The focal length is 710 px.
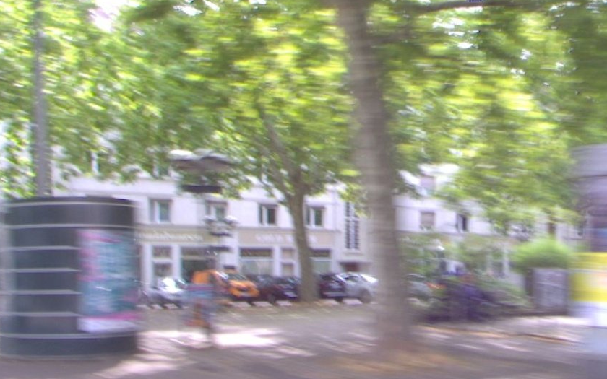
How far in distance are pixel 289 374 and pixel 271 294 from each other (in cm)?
2658

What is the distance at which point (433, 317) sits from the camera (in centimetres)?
1784

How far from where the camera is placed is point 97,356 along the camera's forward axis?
12.9 meters

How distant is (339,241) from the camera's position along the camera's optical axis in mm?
56076

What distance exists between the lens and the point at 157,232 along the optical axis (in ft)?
166

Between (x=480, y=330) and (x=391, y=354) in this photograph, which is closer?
(x=391, y=354)

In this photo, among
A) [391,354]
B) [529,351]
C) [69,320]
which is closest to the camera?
[391,354]

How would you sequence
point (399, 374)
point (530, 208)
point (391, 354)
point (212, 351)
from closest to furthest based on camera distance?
point (399, 374) < point (391, 354) < point (212, 351) < point (530, 208)

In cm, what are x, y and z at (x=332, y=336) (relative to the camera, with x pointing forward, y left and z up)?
(1583, -64, -317)

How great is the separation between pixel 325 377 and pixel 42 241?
6.08 metres

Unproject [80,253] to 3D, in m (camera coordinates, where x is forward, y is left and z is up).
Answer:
(13.03, 3.77, -1.09)

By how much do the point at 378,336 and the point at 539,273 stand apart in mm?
11187

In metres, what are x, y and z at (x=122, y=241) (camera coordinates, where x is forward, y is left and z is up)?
(13.38, 3.15, -0.93)

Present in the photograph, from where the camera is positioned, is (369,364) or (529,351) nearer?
(369,364)

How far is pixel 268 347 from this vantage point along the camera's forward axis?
1394cm

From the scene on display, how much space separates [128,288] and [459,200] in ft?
32.1

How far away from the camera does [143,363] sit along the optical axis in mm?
12250

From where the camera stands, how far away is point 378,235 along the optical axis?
10.6m

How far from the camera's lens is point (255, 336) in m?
16.7

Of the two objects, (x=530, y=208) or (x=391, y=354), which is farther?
(x=530, y=208)

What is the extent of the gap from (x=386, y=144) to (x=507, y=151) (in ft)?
27.5

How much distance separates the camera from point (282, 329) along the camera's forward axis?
18.1m

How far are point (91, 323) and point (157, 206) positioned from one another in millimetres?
38622
